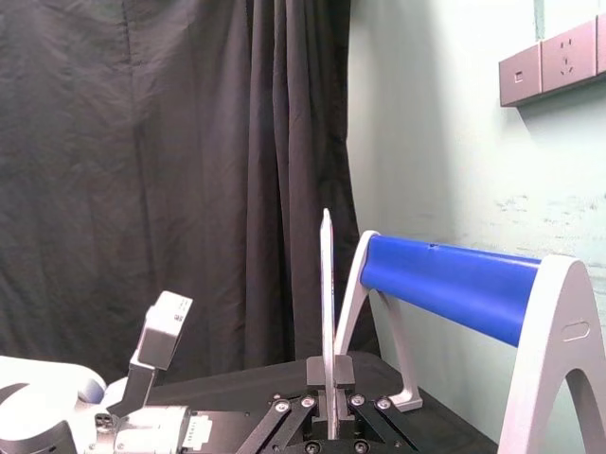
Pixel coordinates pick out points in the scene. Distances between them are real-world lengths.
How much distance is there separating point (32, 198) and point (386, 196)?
3.661 ft

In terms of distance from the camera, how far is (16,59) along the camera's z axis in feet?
3.746

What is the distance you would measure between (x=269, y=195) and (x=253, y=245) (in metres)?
0.147

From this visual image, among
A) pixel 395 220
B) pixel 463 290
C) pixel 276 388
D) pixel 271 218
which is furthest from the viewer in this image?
pixel 395 220

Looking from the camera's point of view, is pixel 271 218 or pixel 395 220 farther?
pixel 395 220

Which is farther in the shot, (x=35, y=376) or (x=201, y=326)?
(x=201, y=326)

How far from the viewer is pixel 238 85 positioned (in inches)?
43.55

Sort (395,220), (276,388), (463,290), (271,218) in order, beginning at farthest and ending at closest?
1. (395,220)
2. (271,218)
3. (276,388)
4. (463,290)

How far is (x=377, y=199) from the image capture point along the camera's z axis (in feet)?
4.003

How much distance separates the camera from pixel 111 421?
11.86 inches

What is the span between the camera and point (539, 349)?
0.256 meters

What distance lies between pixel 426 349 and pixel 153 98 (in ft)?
3.636

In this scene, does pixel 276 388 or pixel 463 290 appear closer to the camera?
pixel 463 290

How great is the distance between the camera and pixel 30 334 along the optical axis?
1192 mm

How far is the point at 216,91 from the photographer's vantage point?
3.768ft

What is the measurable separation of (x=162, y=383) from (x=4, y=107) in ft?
3.276

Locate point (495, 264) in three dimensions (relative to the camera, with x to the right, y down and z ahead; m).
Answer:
(0.159, 0.026, 0.312)

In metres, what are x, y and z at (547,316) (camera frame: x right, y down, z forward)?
(0.166, 0.058, 0.255)

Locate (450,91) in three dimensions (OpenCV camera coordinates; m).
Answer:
(0.336, -0.333, 0.869)

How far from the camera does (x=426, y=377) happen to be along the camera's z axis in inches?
41.39

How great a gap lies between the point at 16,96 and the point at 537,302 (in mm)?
1464

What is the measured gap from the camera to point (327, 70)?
99.5 cm

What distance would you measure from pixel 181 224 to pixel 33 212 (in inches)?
18.61
